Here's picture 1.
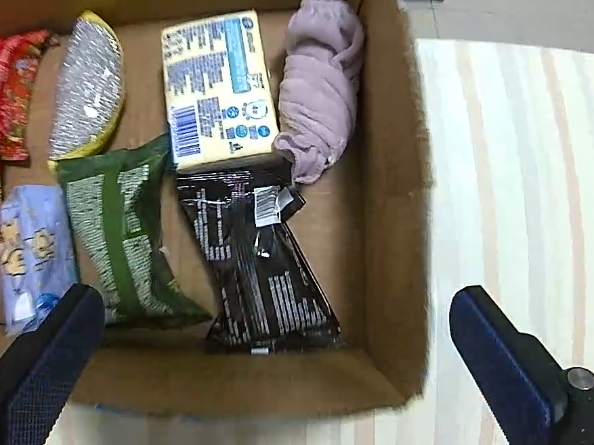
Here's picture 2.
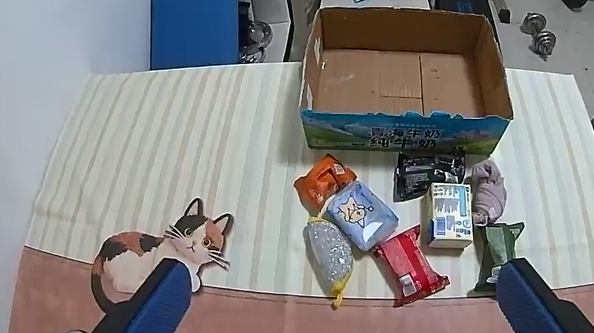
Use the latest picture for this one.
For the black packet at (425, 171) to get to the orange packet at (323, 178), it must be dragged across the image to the left.
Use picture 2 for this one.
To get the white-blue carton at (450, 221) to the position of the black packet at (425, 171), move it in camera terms 24 mm left, 68 mm up and 68 mm forward.
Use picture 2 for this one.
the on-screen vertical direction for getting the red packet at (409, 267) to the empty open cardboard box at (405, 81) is up
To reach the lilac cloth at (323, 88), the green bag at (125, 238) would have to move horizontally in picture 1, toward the right.
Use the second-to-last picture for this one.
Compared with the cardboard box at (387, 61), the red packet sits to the left in the photo.
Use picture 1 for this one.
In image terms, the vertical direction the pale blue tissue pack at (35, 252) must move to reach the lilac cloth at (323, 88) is up.
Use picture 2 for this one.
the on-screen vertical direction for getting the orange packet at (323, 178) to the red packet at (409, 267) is down
